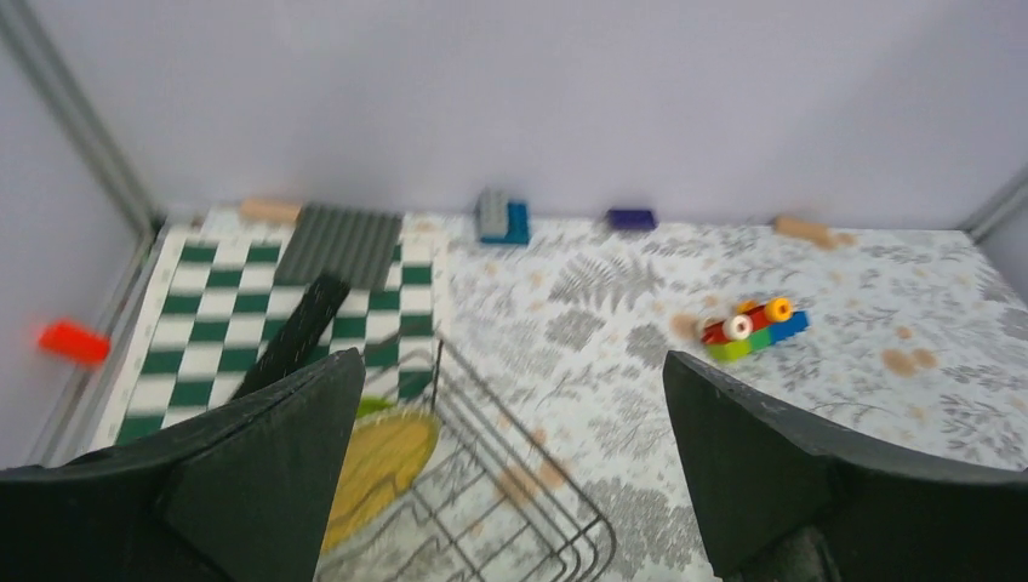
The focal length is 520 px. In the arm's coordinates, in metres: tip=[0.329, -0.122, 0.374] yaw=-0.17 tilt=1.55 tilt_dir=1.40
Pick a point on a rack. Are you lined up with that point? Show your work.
Rack: at (493, 518)
Going straight down, the gripper lands: below the picture
Gap right in the picture ≈ 0.025 m
Gap up in the picture ≈ 0.059 m
Picture right, in the arm's axes = (cos(yaw), sin(yaw)) = (cos(-0.17), sin(-0.17)) = (0.986, -0.169)
Picture up, in the arm's axes = (-sin(yaw), cos(yaw)) = (0.169, 0.986)
Move = gap right · picture right + gap up · picture up = 0.025 · (0.986, -0.169) + 0.059 · (0.169, 0.986) = (0.035, 0.054) m
Target = tip + move = (0.329, -0.122) + (0.035, 0.054) = (0.364, -0.068) m
Distance to move = √(0.035² + 0.054²) = 0.064 m
Lined up (within 0.02 m)? 0.064 ≥ 0.02, so no
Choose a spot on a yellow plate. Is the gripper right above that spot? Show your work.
Yellow plate: at (394, 437)
Going straight down, the gripper lands: below the picture
Gap right in the picture ≈ -0.060 m
Gap up in the picture ≈ 0.082 m
Picture right, in the arm's axes = (cos(yaw), sin(yaw)) = (cos(-0.17), sin(-0.17)) = (0.986, -0.169)
Picture up, in the arm's axes = (-sin(yaw), cos(yaw)) = (0.169, 0.986)
Move = gap right · picture right + gap up · picture up = -0.060 · (0.986, -0.169) + 0.082 · (0.169, 0.986) = (-0.045, 0.091) m
Target = tip + move = (0.329, -0.122) + (-0.045, 0.091) = (0.284, -0.031) m
Distance to move = √((-0.045)² + 0.091²) = 0.102 m
Lined up (within 0.02 m)? 0.102 ≥ 0.02, so no
